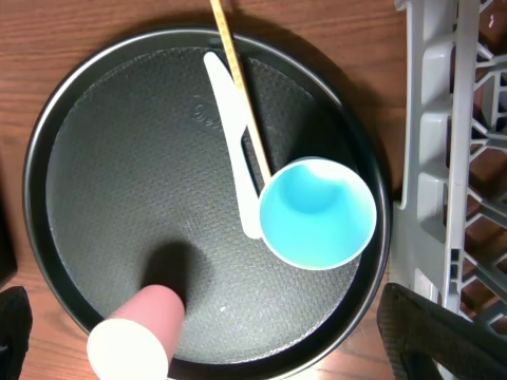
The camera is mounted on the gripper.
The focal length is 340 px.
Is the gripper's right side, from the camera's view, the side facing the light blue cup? yes
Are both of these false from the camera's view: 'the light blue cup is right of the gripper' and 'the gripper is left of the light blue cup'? no
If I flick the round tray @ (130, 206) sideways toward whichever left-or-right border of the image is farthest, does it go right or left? right
